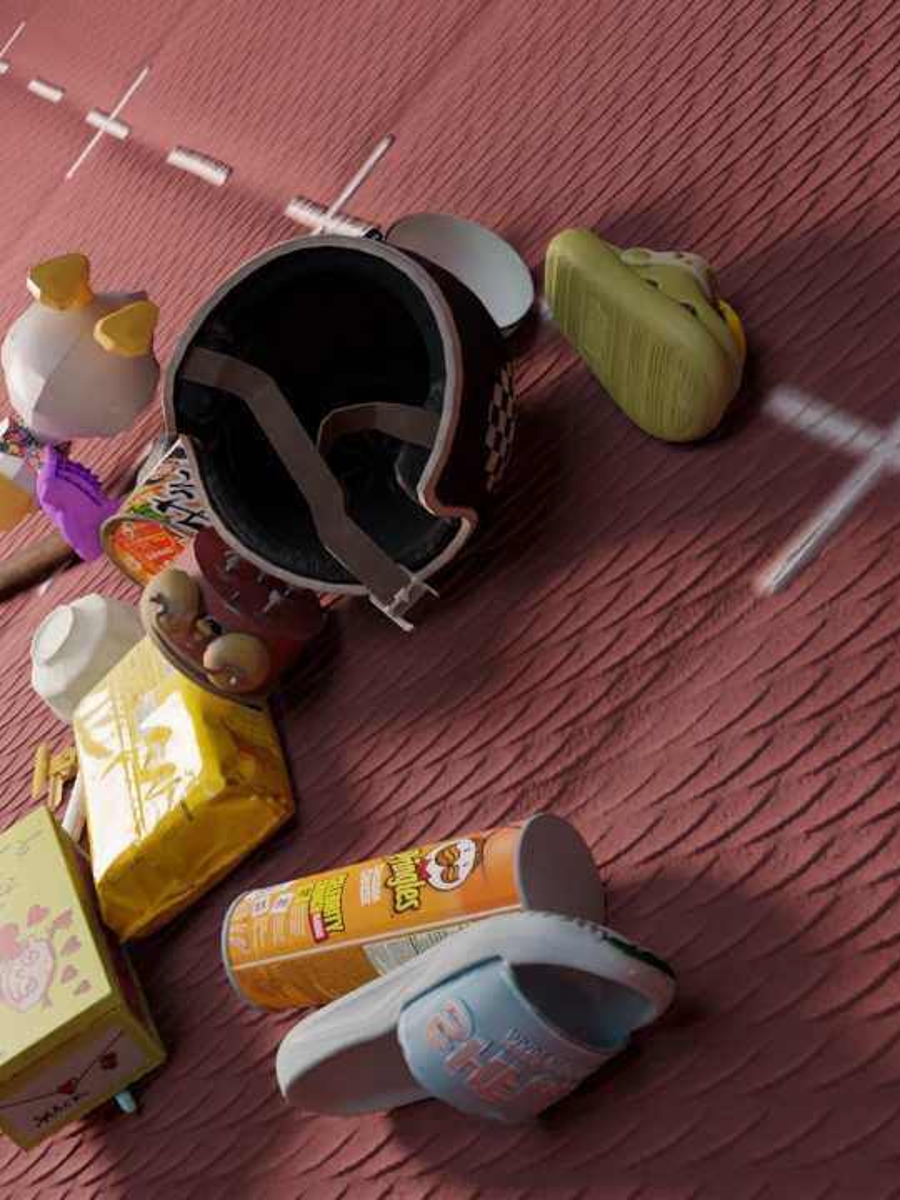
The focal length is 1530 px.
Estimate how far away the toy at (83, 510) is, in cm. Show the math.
Edge pixels: (45, 448), (93, 561)
Physical size across the view ≈ 10.7 cm
Apparent size = √((93 - 45)² + (561 - 448)²) = 123 px
Depth = focal length × physical size / apparent size = 1530 × 10.7 / 123 = 133.1 cm
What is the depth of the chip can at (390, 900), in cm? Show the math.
Edge pixels: (223, 966), (597, 864)
Physical size across the view ≈ 21.5 cm
Apparent size = √((597 - 223)² + (966 - 864)²) = 388 px
Depth = focal length × physical size / apparent size = 1530 × 21.5 / 388 = 84.8 cm
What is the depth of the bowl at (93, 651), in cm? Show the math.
Edge pixels: (131, 604), (46, 705)
Physical size across the view ≈ 11.2 cm
Apparent size = √((131 - 46)² + (705 - 604)²) = 132 px
Depth = focal length × physical size / apparent size = 1530 × 11.2 / 132 = 129.8 cm
